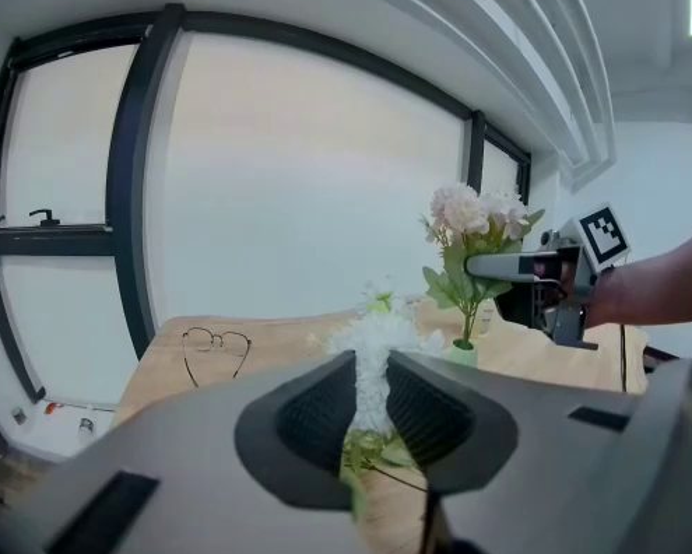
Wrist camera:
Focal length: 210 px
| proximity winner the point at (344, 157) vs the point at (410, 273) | point at (344, 157) |
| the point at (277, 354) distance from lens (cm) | 42 |
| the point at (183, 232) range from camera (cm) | 69 |
